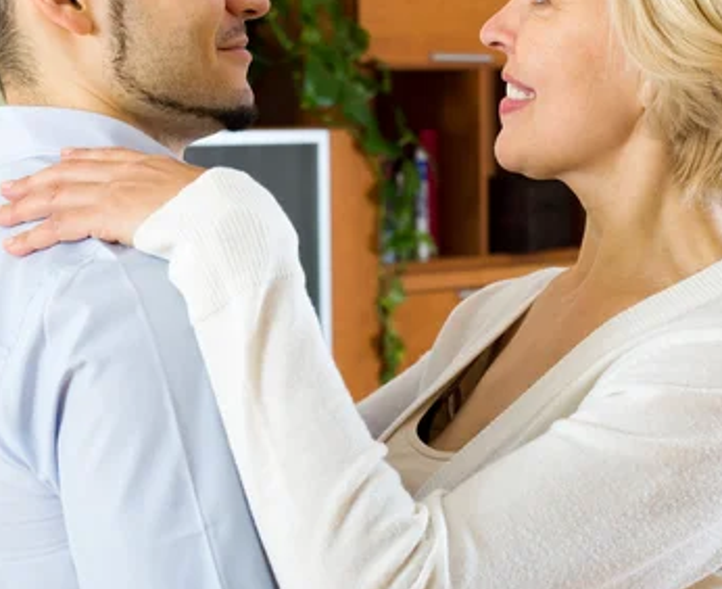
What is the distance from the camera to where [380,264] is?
3.83 m

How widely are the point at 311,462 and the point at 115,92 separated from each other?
44 centimetres

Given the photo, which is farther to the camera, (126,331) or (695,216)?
(695,216)

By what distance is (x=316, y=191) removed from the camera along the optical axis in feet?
12.0

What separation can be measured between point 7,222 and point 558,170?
592mm

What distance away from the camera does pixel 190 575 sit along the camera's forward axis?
1.33m

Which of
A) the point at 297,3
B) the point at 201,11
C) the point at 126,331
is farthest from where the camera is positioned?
the point at 297,3

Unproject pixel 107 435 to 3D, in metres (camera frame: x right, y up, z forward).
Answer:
(-0.20, -0.11, 1.32)

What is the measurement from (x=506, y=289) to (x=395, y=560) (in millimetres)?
776

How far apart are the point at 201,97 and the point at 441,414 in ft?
1.62

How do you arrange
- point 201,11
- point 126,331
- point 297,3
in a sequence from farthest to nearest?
point 297,3
point 201,11
point 126,331

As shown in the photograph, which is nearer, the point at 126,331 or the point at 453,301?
the point at 126,331

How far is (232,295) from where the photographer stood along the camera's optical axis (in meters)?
1.32

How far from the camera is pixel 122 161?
56.8 inches

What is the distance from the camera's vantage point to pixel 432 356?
6.60ft

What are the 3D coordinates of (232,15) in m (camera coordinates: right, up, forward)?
(-0.13, 0.28, 1.66)

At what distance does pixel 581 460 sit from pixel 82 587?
427mm

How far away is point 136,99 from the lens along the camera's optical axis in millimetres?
1565

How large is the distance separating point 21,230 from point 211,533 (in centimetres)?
32

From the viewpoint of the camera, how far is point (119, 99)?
1.56 meters

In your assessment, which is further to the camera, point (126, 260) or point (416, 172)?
point (416, 172)

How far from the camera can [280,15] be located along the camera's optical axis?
12.3 feet

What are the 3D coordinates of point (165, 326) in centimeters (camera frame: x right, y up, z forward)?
(-16, -3, 136)
